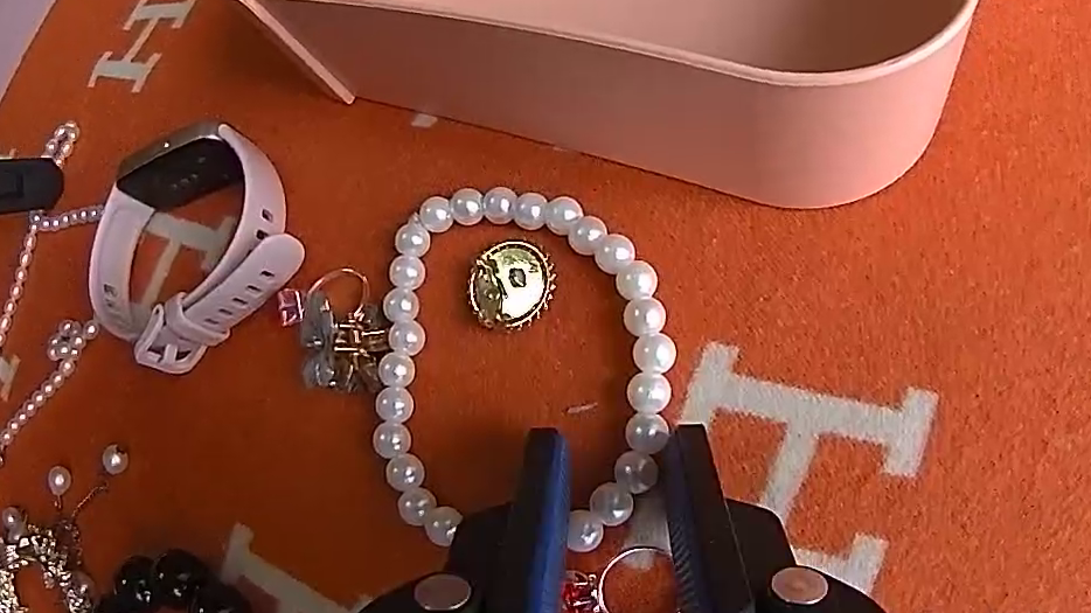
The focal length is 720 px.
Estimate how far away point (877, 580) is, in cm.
11.3
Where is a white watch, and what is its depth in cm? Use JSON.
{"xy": [200, 160], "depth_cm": 16.6}
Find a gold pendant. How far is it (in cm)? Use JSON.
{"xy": [511, 281], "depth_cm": 14.5}
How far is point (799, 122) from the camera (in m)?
0.11
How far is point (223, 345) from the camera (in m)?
0.16
